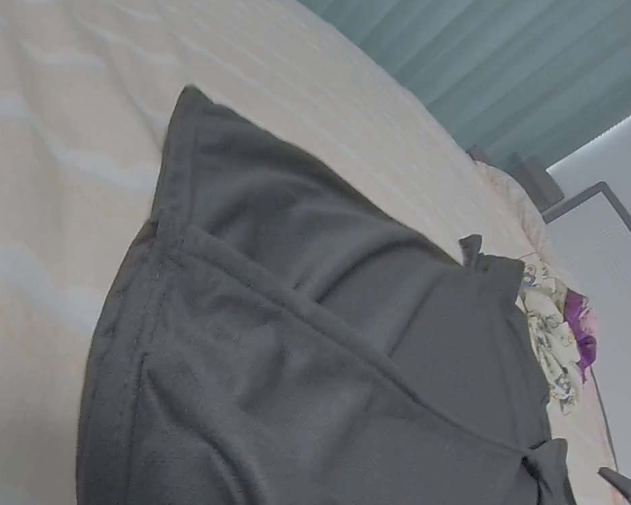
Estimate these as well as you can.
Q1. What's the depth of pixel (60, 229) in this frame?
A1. 121 millimetres.

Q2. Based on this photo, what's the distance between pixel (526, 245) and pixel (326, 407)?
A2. Around 1235 millimetres, point to point.

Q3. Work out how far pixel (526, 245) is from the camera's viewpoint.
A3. Looks like 1159 millimetres.

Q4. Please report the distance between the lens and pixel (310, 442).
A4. Pixel (310, 442) sits about 137 millimetres away.

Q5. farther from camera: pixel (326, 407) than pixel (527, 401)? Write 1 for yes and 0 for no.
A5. 0

